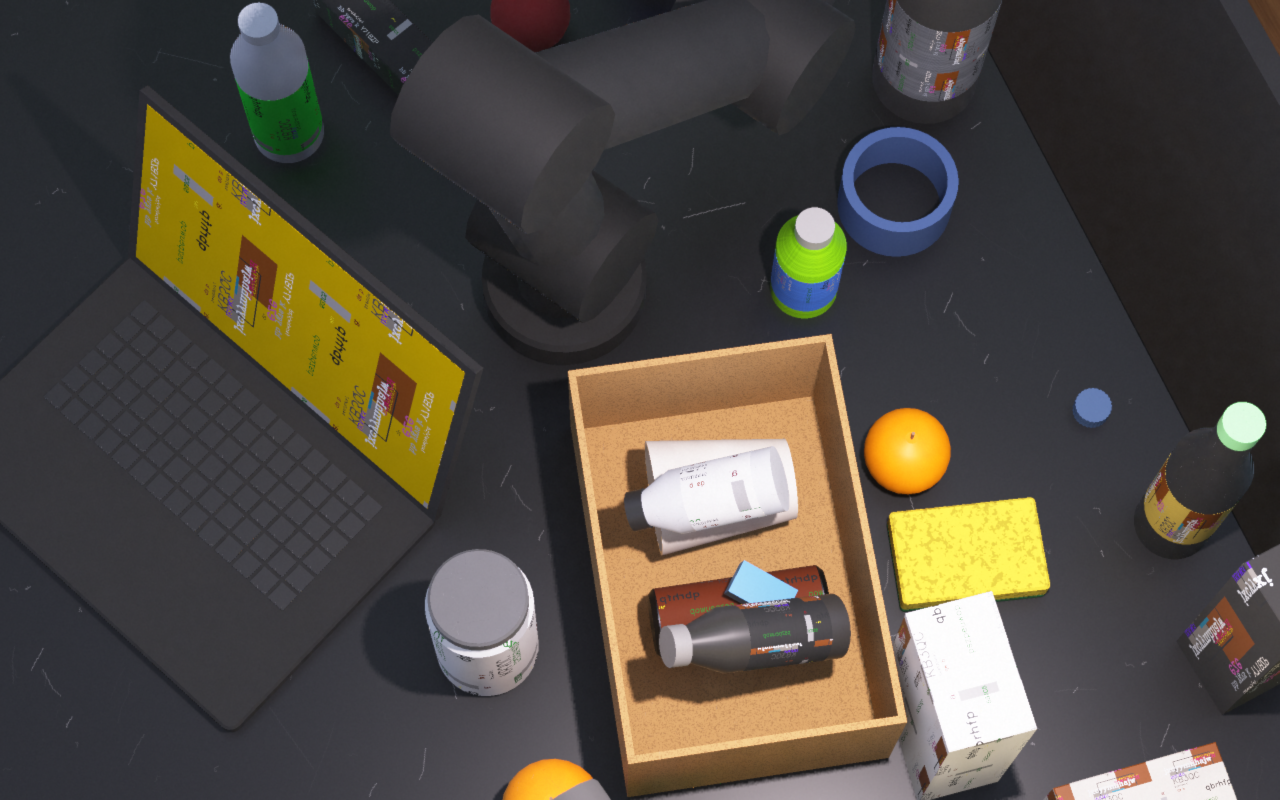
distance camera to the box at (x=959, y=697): 1.66 metres
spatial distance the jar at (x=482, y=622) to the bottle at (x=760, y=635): 0.20 metres
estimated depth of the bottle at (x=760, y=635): 1.73 metres
